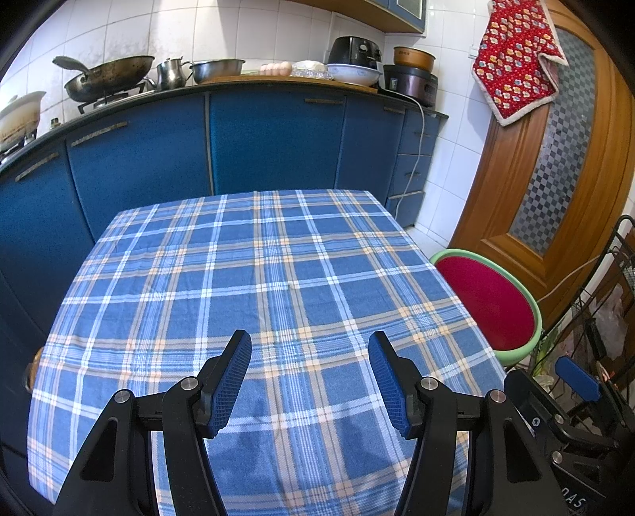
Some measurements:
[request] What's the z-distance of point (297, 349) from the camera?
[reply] Approx. 220 mm
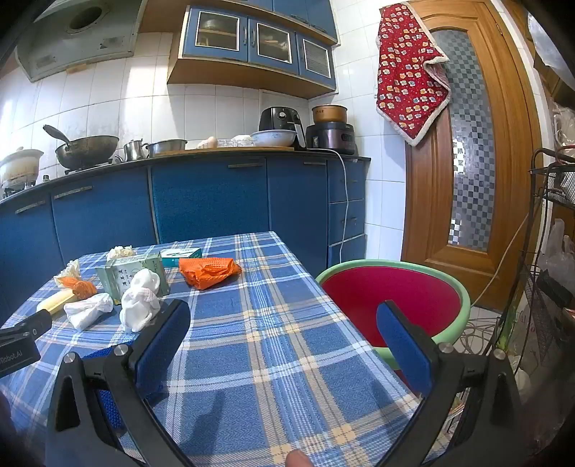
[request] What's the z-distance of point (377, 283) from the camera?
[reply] Approx. 394 mm
